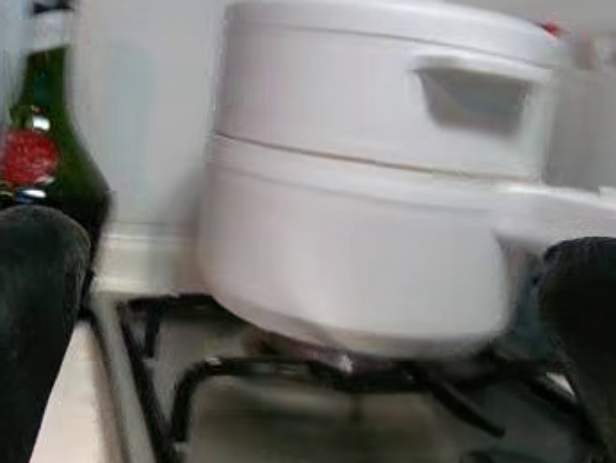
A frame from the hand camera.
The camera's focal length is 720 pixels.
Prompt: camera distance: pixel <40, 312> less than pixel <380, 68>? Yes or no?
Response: Yes.

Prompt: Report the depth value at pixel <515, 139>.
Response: About 0.345 m.

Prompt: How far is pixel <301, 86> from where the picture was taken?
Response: About 0.343 m.

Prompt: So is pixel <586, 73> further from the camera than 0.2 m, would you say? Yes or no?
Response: Yes.

